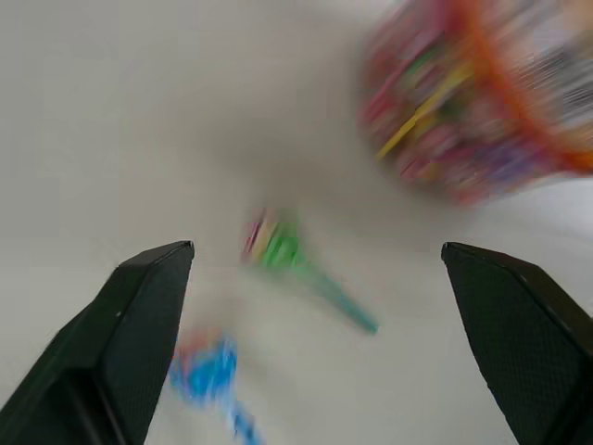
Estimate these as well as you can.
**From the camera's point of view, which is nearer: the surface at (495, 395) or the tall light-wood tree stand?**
I can't find the tall light-wood tree stand in this picture.

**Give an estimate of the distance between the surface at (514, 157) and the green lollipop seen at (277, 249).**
Roughly 113 mm.

